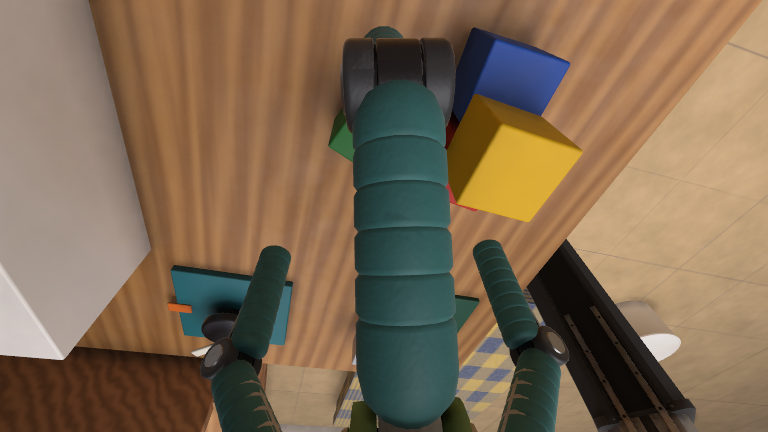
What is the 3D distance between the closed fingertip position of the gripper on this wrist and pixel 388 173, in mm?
91

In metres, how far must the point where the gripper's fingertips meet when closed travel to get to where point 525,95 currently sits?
0.146

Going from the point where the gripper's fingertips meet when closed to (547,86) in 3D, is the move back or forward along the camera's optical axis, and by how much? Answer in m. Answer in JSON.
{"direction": "forward", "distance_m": 0.076}

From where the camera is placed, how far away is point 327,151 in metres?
0.290

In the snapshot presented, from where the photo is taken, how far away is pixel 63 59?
20.3cm

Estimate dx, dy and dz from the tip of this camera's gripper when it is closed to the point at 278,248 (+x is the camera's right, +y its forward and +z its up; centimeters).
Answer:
(-4.7, 1.1, -2.0)

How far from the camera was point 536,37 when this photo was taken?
238mm

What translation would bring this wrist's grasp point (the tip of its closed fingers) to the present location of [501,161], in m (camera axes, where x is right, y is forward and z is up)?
(0.068, 0.047, 0.026)

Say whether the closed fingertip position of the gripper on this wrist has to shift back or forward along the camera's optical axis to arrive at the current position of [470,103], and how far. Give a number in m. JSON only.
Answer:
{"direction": "forward", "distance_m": 0.078}

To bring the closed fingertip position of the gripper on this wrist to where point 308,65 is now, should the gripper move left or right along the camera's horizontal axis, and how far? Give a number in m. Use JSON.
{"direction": "left", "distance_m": 0.059}

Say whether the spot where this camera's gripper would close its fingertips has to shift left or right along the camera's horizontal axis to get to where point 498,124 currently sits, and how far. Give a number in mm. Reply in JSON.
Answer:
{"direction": "right", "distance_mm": 62}

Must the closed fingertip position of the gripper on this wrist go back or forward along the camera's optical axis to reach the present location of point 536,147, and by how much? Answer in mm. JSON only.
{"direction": "forward", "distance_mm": 43}

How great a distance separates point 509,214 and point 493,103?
0.072 metres

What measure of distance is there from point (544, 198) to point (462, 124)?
7.2 centimetres

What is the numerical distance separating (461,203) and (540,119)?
3.17 inches

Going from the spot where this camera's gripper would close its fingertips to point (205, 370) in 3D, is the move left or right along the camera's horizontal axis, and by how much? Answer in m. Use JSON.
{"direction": "left", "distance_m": 0.060}

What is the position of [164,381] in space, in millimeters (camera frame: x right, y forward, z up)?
(-336, 478, -254)

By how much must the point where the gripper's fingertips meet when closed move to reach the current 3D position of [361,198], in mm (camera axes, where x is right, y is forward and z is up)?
(-2, -89, -3)

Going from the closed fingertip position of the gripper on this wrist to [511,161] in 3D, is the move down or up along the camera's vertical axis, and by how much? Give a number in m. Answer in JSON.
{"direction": "up", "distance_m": 0.026}

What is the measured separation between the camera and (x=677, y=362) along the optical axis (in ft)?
7.527
